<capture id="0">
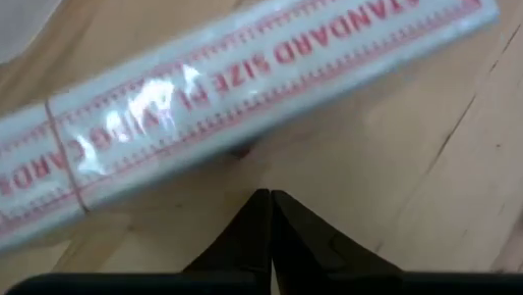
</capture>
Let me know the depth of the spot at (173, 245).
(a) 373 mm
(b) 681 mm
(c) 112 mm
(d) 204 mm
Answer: c
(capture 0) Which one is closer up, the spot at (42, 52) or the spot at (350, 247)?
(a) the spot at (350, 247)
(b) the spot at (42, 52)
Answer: a
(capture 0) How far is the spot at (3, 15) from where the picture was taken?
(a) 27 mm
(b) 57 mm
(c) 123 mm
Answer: c
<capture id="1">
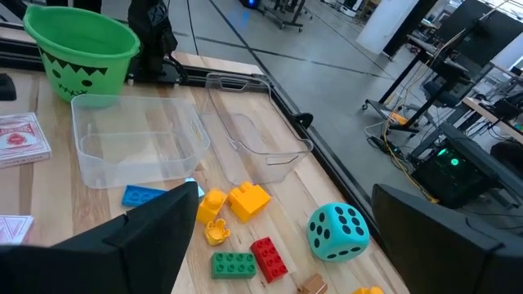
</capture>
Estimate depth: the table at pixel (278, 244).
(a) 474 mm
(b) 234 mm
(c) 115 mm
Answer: a
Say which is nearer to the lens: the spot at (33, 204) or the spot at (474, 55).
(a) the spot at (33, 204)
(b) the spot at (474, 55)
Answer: a
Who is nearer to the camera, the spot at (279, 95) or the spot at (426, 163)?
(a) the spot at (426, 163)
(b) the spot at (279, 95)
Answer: b
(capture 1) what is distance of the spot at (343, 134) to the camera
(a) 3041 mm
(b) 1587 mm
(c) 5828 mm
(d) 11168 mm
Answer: a
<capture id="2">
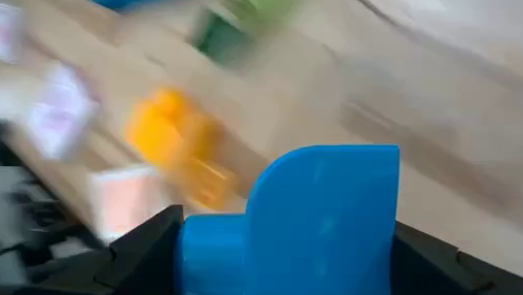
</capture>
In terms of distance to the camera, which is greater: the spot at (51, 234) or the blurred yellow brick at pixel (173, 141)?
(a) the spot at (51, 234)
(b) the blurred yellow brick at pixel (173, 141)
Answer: a
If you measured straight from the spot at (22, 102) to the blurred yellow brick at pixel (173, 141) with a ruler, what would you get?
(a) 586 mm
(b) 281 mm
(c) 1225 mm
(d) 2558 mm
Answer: b
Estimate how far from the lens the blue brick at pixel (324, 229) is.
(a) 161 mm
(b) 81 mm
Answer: b
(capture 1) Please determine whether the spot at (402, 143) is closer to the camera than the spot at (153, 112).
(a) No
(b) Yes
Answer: a
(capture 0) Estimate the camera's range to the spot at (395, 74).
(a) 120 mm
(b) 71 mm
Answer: a
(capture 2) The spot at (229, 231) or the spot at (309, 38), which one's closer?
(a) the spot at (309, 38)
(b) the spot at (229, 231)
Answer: b
